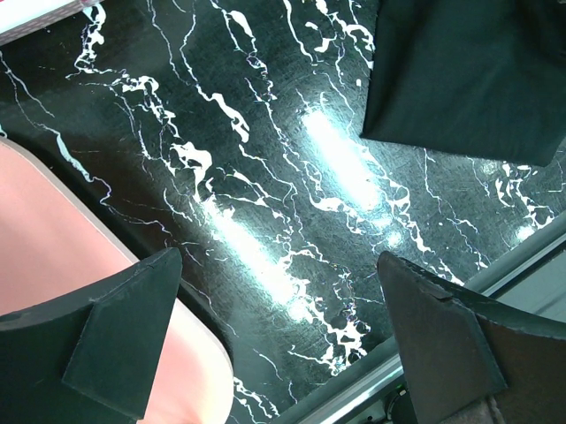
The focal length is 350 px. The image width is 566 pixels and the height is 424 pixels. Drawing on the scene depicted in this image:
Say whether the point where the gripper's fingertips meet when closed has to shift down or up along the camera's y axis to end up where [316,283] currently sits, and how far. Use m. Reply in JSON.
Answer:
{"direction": "down", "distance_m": 0.054}

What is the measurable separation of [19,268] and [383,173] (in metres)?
0.352

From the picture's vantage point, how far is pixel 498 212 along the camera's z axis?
384mm

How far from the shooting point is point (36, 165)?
0.288 meters

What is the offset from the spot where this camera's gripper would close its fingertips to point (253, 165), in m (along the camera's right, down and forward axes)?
(-0.028, -0.068, 0.187)

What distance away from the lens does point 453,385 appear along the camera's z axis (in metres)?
0.087

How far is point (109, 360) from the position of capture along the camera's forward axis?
0.090m

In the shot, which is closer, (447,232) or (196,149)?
(196,149)

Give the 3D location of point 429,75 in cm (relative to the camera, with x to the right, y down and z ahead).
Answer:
(14.4, -13.9, 33.9)

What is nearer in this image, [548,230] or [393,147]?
[393,147]

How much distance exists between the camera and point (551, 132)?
0.367 meters

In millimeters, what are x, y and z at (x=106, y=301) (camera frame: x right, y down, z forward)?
(-46, 22, 89)

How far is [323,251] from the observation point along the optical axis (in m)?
0.365

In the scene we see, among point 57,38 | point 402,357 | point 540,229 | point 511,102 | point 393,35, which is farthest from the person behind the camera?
point 540,229

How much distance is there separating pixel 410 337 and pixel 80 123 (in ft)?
1.058

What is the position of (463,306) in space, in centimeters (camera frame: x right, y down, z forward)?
(4.5, 2.3, 8.6)

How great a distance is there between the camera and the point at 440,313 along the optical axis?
9.4cm

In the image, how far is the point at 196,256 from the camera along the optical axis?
1.143 ft

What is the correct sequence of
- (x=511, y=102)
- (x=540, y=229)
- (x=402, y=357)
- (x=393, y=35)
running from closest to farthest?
1. (x=402, y=357)
2. (x=393, y=35)
3. (x=511, y=102)
4. (x=540, y=229)

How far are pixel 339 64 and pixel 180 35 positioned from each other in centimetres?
14.7

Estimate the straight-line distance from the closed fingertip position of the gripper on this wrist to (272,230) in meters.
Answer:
0.204

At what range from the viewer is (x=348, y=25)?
321 millimetres

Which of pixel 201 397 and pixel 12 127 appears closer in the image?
pixel 12 127

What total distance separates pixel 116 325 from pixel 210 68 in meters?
0.276

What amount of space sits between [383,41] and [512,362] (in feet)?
1.084

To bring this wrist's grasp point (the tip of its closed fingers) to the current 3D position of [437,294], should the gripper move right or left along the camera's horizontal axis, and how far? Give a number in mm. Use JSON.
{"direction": "right", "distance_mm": 45}

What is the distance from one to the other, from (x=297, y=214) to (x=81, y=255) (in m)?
0.204
